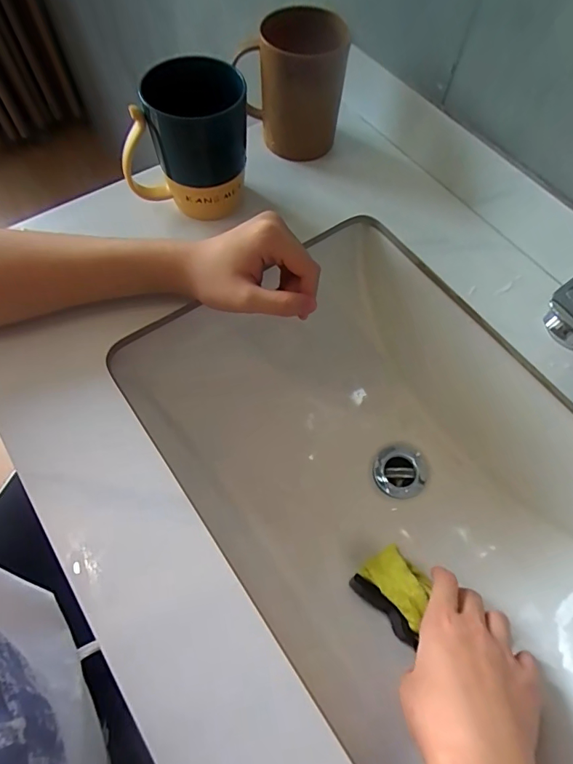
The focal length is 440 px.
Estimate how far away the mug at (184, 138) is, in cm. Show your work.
Opposite edges: (193, 55), (193, 219)
True span ≈ 14.5 cm
Apparent span = 219 − 55 = 164 px
Distance = focal length × true span ÷ apparent span = 440 × 14.5 ÷ 164 = 38.9 cm
